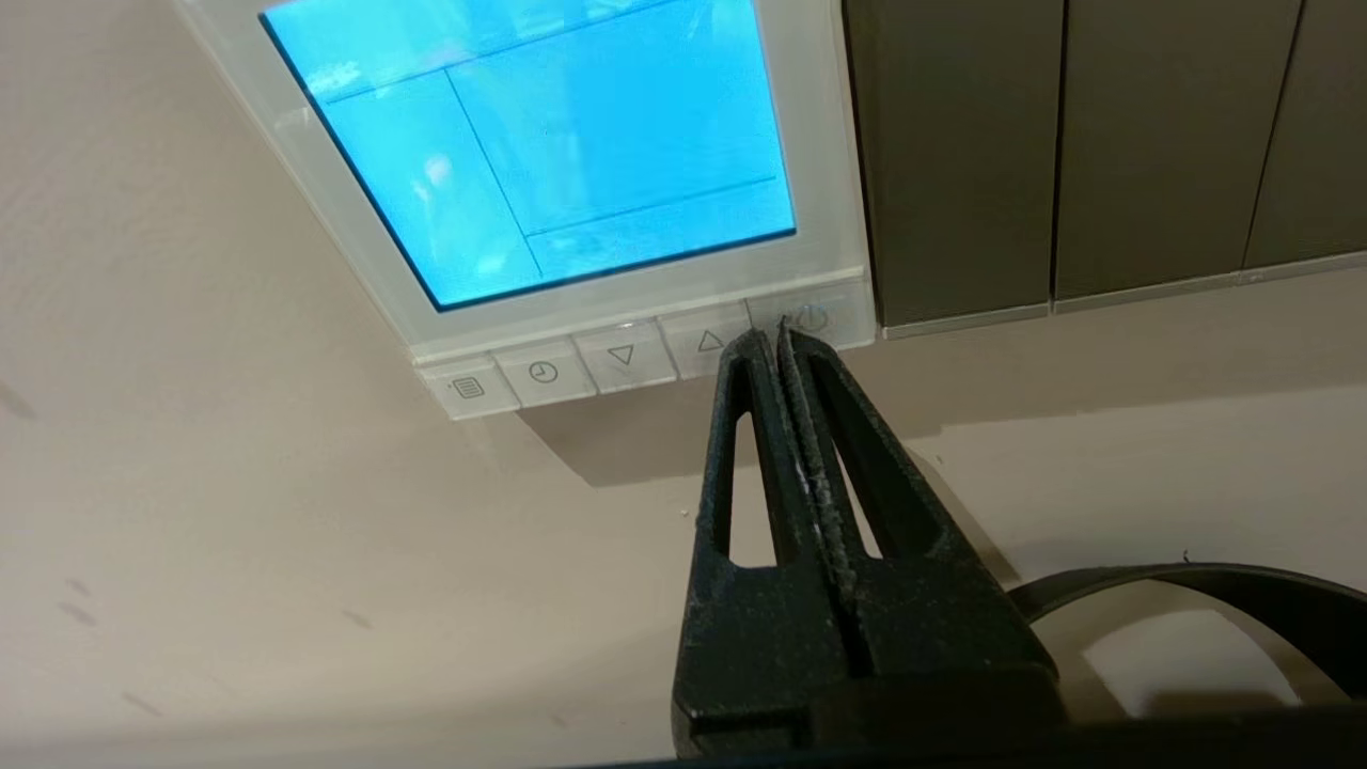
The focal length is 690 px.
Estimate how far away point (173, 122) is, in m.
0.116
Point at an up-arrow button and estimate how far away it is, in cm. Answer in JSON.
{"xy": [704, 344], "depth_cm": 12.3}
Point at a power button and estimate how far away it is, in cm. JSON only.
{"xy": [821, 316], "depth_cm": 11.7}
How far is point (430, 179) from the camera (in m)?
0.105
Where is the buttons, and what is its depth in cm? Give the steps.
Location: (582, 364)
Endpoints: (435, 395), (873, 308)
Apparent size = √((873 - 435)² + (395 - 308)²) = 447 px
Physical size ≈ 8.2 cm
Depth = focal length · physical size / apparent size = 690 · 8.2 / 447 = 12.7 cm
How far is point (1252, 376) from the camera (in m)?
0.146
